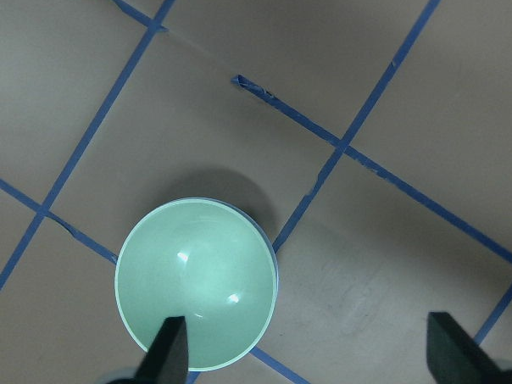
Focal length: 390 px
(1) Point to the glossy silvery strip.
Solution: I can't see the glossy silvery strip here.
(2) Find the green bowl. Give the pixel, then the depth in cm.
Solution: column 196, row 282, 42.1 centimeters
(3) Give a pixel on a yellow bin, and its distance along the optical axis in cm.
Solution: I can't answer that: there isn't a yellow bin in the photo.
